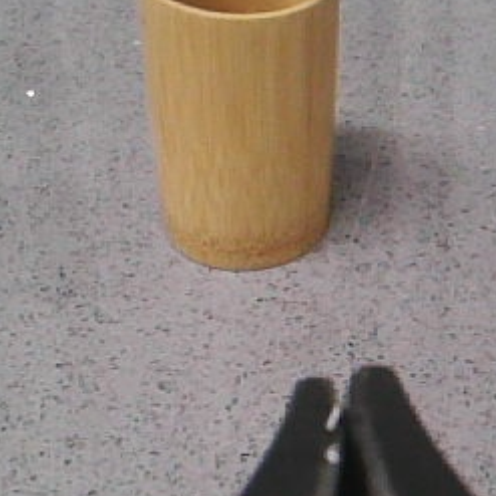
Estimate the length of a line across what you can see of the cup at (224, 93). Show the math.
True size ≈ 7.4 cm
Edges: (147, 93), (334, 93)
Apparent size = 334 − 147 = 187 px
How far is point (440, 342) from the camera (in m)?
0.408
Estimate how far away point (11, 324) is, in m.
0.404
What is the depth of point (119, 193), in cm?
46.9
